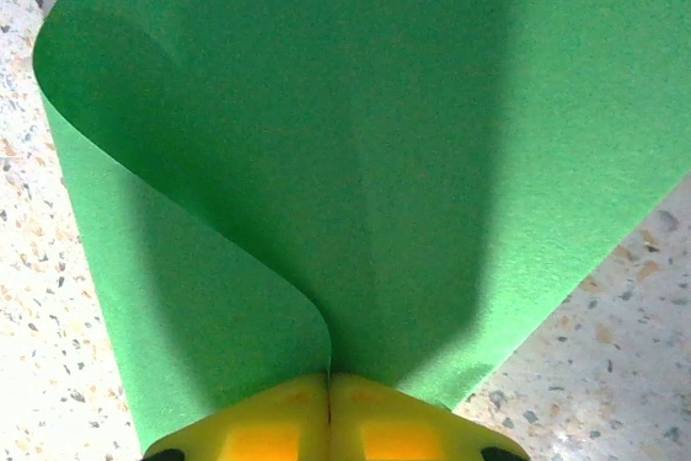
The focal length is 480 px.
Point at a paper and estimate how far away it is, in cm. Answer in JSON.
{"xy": [396, 140], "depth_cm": 7.6}
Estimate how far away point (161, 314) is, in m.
0.100
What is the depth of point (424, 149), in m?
0.075
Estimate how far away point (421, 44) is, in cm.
7.1
